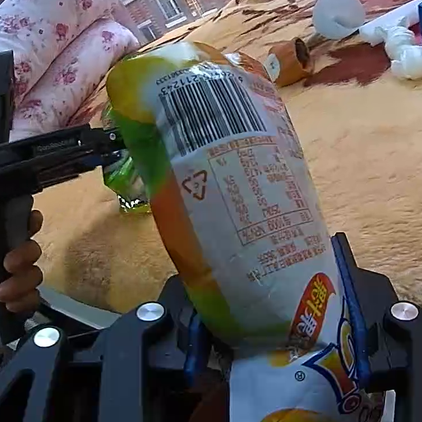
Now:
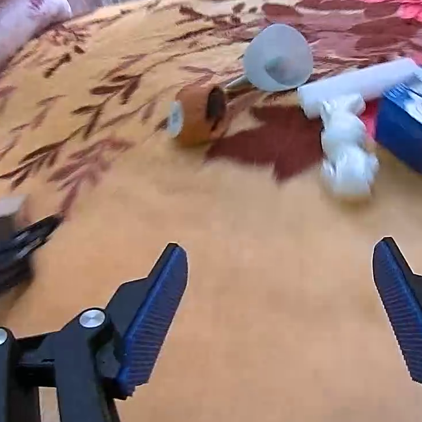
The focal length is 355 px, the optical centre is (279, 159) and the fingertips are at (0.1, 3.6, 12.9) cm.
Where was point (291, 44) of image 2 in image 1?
[346, 2]
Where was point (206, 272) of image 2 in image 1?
[326, 137]
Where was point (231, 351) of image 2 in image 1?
[356, 165]
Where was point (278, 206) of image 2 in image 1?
[366, 97]
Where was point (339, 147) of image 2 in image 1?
[399, 47]
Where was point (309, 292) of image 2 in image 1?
[401, 124]
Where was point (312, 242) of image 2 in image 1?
[396, 104]
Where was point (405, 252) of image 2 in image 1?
out of view
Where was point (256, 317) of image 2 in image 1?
[368, 145]
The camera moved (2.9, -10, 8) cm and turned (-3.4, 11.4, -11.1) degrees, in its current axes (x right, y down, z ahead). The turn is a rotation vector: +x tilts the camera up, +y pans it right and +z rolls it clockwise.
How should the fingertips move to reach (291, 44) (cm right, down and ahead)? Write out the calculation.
Match in image 1: (346, 2)
Lens distortion: too large to triangulate
Estimated depth ≈ 32.4 cm
Right of the camera ≈ 1.1 cm
Down from the camera ≈ -11.0 cm
From the fingertips = (right, down, depth) - fingertips = (1.1, -11.0, 32.4) - (0.1, 3.6, 12.9) = (1.0, -14.6, 19.5) cm
Between the fingers? no
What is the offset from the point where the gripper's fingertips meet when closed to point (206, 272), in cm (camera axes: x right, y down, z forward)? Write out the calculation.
Match in image 1: (326, 137)
Lens distortion: small
With the camera's turn undone = (326, 137) rotated by (3.4, -11.4, 11.1) degrees = (261, 119)
Parallax in y = 119 - 272 = -153 px
Pixels from centre = 119 - 159 = -40 px
Depth = (focal length × move down - pixels from centre × move ahead) / parallax = (355 × (-10) - (-40) × 8) / (-153) = (-3550 - (-320)) / (-153) = -3230 / (-153) = 21.1 cm
Right of the camera ≈ -4.6 cm
Down from the camera ≈ 7.1 cm
From the fingertips = (right, down, depth) - fingertips = (-4.6, 7.1, 21.1) - (0.1, 3.6, 12.9) = (-4.7, 3.5, 8.2) cm
Between the fingers? no
